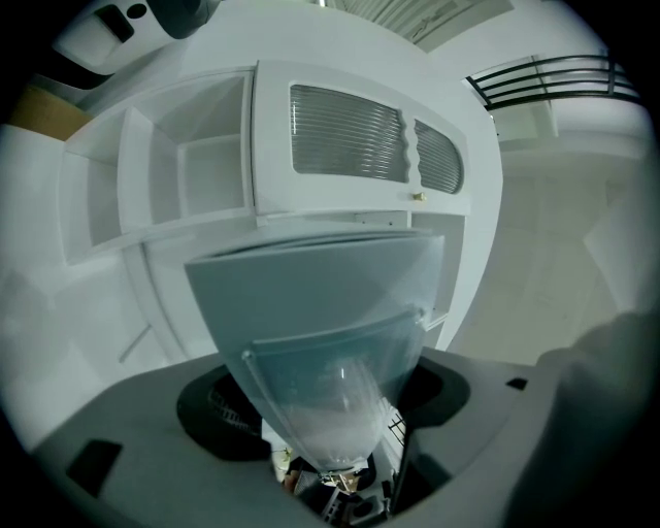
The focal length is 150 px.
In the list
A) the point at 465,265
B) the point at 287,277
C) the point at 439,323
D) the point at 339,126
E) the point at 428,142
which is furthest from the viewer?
the point at 465,265

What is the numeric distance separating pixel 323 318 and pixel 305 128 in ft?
0.951

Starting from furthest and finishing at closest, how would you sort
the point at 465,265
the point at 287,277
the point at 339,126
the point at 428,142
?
the point at 465,265 → the point at 428,142 → the point at 339,126 → the point at 287,277

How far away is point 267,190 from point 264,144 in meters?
0.071

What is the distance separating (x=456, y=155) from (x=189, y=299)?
38.91 inches

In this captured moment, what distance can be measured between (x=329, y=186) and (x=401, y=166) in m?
0.184

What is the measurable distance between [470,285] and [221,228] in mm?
1899

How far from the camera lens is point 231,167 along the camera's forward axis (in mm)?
366

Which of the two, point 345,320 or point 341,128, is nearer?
point 345,320

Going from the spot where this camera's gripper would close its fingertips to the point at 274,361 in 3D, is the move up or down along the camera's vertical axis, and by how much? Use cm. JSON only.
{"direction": "up", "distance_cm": 1.8}

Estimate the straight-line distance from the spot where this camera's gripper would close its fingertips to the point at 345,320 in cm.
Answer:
6.7

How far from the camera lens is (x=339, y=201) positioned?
0.834ft

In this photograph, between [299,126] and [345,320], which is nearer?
[345,320]

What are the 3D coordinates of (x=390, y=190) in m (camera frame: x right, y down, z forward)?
(0.122, -0.153, 0.284)

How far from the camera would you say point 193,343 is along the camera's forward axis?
442 mm

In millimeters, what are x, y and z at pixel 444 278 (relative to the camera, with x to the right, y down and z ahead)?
(476, 54, 556)

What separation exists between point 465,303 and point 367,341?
1.857m

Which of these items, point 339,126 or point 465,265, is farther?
point 465,265

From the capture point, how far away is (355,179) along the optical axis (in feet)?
0.829

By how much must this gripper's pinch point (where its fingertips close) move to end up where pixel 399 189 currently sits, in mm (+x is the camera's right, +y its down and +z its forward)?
(139, -215, 181)

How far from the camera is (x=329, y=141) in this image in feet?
0.735

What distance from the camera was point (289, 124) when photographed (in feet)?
0.624

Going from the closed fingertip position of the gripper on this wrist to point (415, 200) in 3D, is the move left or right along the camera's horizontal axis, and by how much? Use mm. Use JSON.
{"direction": "right", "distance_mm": 187}

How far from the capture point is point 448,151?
33.1 cm

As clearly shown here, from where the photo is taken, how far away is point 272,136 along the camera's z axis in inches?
7.38

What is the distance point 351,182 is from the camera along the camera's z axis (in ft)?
0.824

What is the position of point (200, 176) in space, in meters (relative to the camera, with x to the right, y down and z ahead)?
(-0.374, -0.259, 0.338)
